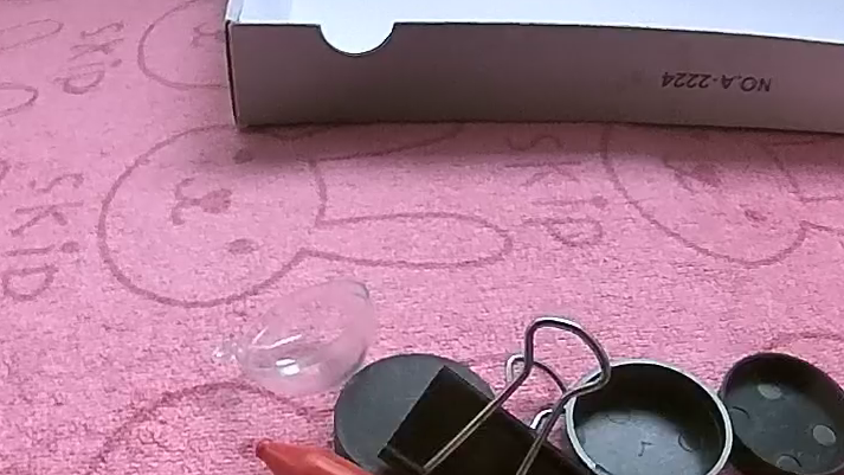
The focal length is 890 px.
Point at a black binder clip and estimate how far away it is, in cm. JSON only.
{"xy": [466, 454], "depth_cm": 15.6}
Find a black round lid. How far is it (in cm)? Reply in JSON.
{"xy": [796, 422], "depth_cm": 18.0}
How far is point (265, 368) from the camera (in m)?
0.19
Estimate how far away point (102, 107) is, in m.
0.27
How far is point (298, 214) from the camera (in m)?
0.23
